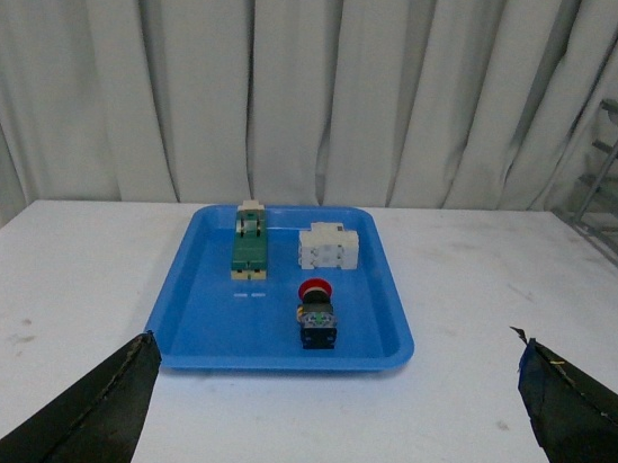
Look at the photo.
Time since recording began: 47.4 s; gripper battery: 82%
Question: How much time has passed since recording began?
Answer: 47.4 s

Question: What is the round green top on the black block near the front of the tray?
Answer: The round top is red, not green.

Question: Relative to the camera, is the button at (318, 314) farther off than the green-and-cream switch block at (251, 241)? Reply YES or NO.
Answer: NO.

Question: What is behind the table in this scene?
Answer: A pale grey curtain hangs behind the table.

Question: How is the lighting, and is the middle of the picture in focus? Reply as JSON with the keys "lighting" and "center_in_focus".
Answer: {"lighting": "bright and even", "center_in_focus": true}

